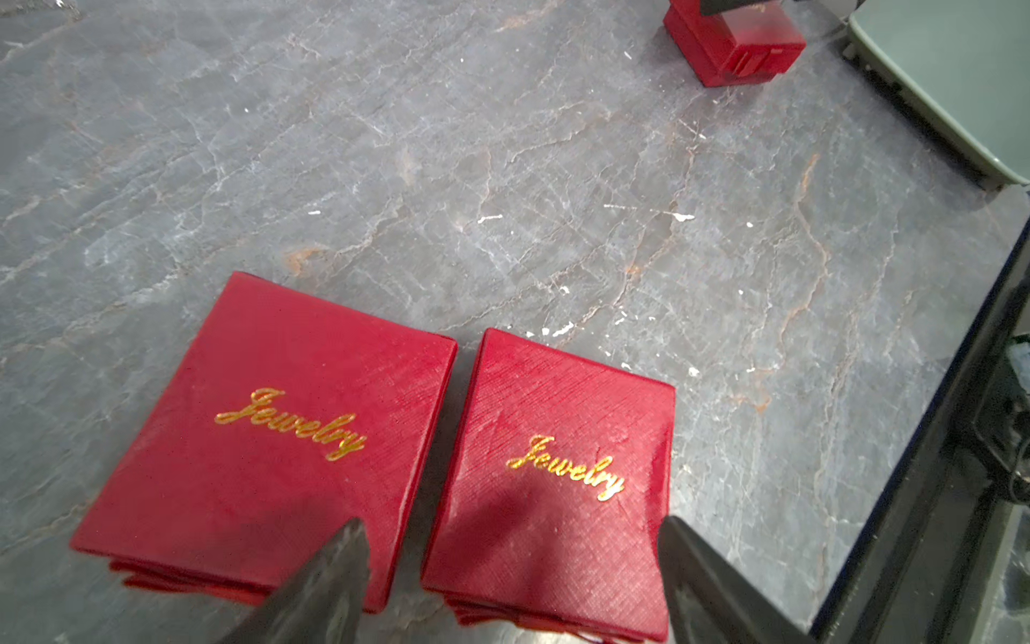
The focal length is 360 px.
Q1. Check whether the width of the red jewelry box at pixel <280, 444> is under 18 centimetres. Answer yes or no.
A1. yes

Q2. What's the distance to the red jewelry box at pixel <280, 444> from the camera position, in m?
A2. 0.11 metres

